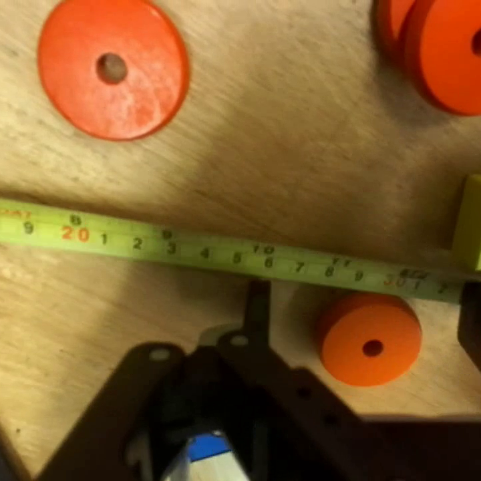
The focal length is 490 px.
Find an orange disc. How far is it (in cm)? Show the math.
Pixel: (112, 57)
Endpoints: (39, 70), (188, 70)
Size in the image = 188 - 39 = 149 px
Real size ≈ 3.4 cm
Depth = focal length · real size / size in the image = 490 · 3.4 / 149 = 11.2 cm
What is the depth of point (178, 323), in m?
0.162
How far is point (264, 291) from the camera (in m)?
0.151
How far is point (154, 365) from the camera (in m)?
0.109
